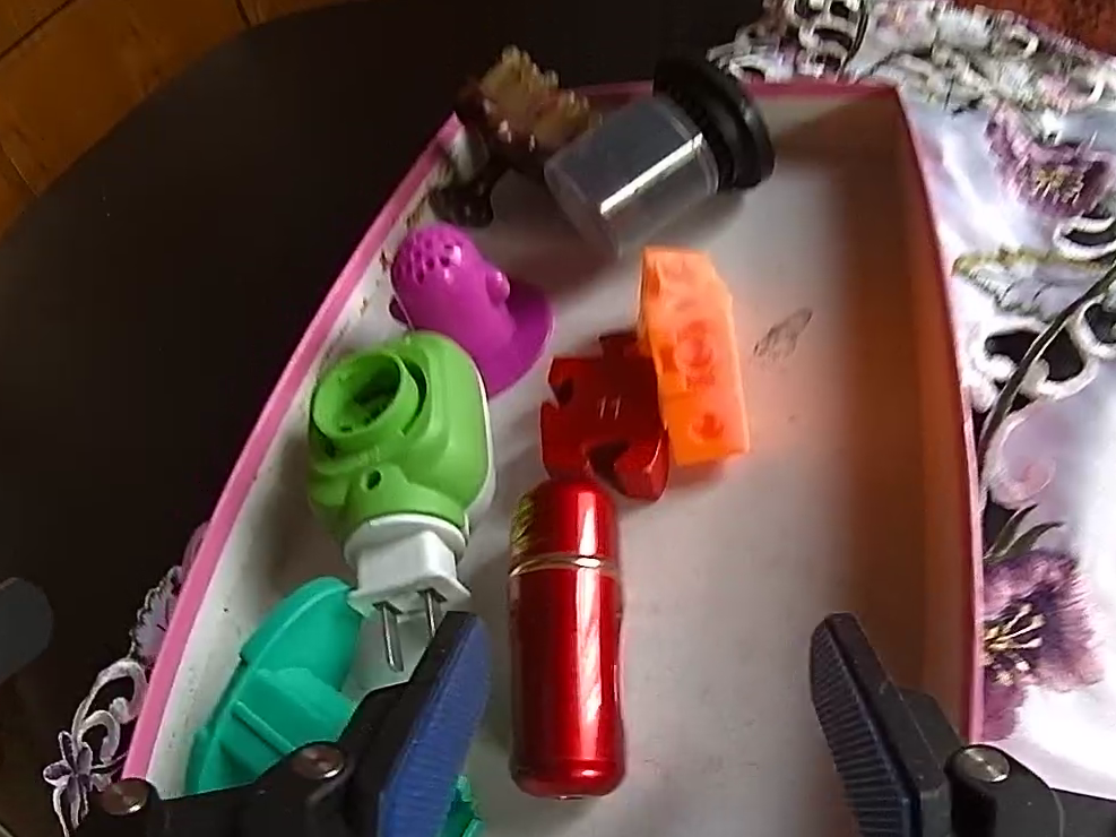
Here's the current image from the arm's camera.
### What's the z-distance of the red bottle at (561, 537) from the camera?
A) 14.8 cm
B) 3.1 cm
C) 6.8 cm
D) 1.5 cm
A

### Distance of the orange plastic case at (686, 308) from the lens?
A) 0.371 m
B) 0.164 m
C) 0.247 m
B

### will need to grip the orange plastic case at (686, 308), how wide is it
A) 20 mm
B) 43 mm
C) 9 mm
A

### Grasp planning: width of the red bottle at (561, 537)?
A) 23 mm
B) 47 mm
A

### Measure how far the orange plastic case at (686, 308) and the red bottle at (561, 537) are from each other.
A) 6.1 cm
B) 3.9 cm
A

